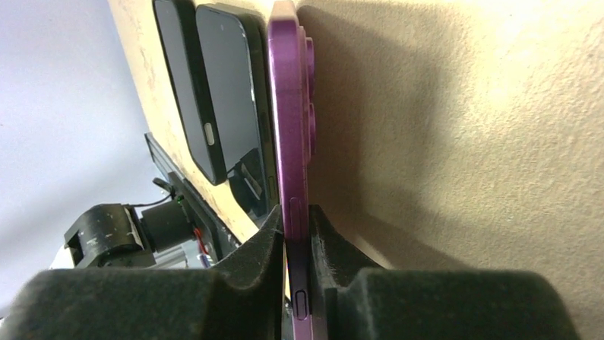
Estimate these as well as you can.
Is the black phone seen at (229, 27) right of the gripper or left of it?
left
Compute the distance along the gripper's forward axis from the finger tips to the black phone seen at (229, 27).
roughly 0.078 m
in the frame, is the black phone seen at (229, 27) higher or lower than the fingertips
higher
